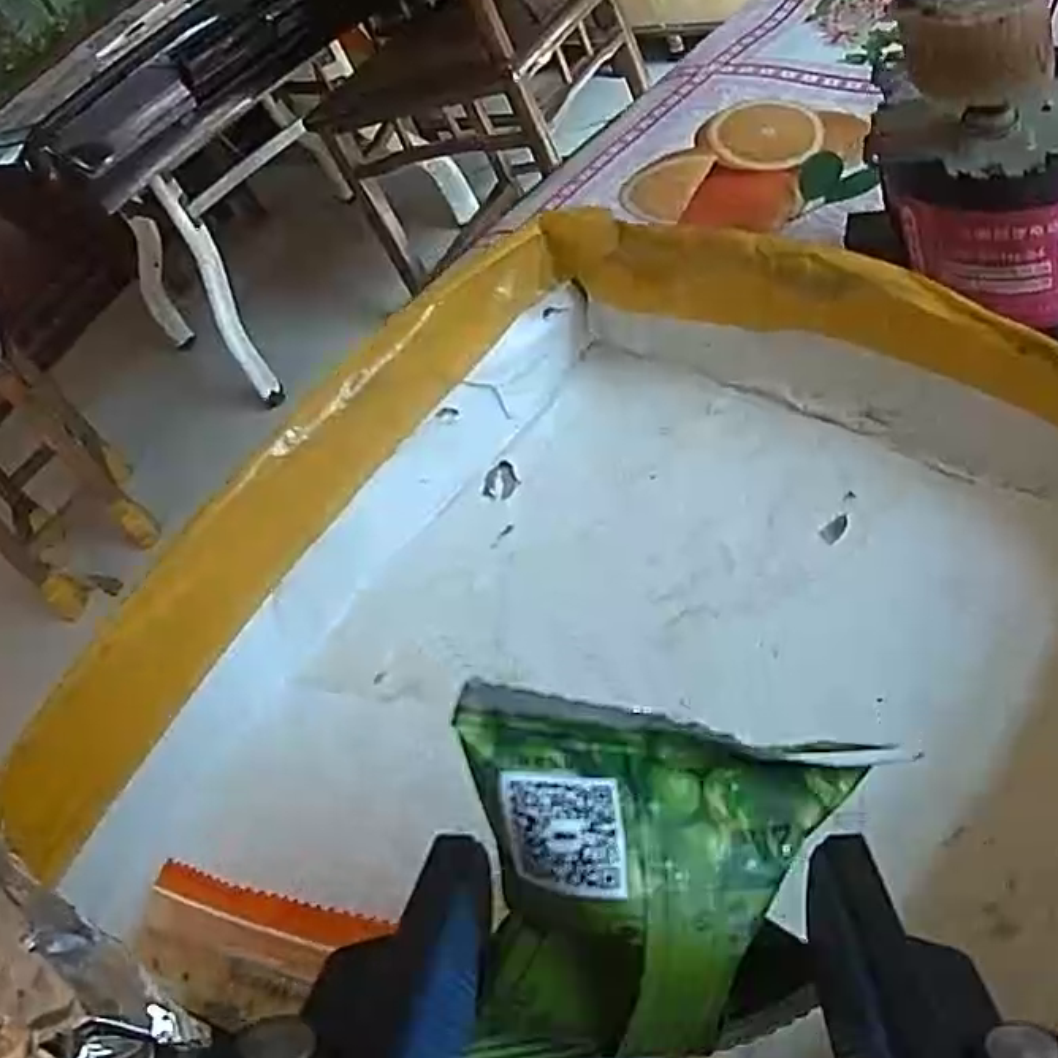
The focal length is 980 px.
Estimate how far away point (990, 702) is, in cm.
17.1
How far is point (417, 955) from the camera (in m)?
0.092
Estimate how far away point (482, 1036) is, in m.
0.111
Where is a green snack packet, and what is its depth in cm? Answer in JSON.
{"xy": [648, 846], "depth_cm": 11.0}
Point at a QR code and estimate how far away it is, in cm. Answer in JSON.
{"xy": [569, 824], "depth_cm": 10.9}
